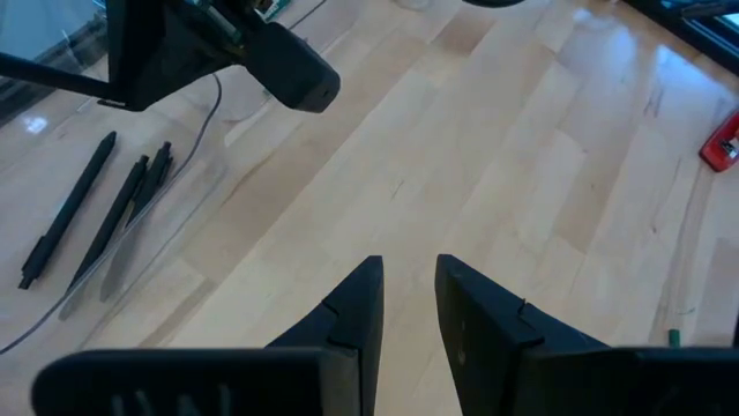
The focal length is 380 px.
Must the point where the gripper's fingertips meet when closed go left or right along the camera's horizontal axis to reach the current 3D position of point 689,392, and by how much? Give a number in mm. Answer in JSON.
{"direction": "right", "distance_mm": 20}

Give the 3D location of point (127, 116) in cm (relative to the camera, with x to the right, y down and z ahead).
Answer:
(-23.4, -9.2, 35.4)

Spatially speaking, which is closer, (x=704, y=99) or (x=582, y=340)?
(x=582, y=340)

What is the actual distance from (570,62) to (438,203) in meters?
0.304

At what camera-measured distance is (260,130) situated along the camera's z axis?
378 millimetres

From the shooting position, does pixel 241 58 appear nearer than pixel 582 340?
No

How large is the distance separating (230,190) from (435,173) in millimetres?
209

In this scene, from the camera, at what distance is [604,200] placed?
0.437m

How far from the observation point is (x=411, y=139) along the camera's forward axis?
1.350 feet

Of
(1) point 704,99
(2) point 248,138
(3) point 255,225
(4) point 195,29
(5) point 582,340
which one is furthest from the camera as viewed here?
(1) point 704,99

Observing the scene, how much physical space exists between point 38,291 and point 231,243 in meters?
0.147

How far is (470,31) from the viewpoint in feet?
1.599

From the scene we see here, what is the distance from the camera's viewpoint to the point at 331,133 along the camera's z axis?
39.4 cm

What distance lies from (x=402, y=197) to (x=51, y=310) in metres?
0.311

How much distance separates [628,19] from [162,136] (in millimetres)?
671

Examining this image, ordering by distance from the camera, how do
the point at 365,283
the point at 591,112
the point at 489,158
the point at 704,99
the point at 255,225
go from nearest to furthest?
1. the point at 365,283
2. the point at 255,225
3. the point at 489,158
4. the point at 591,112
5. the point at 704,99

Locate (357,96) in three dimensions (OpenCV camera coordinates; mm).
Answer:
(-17, -128, 416)

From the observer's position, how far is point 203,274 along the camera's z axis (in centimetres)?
32.0

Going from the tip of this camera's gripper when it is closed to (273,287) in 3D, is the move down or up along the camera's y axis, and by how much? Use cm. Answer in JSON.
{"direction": "down", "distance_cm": 4.7}

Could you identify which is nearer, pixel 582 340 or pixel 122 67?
pixel 582 340

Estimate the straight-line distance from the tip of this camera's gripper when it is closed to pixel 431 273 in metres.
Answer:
0.261

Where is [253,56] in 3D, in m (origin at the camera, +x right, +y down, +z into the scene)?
(-0.061, -0.080, 0.191)

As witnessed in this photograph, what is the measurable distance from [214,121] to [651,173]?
52.1 centimetres

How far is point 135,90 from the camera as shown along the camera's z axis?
0.741 feet

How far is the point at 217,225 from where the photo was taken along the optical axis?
337 mm

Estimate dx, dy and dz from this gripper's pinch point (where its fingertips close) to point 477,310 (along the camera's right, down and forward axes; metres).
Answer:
(0.010, 0.000, -0.038)

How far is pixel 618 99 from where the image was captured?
502 mm
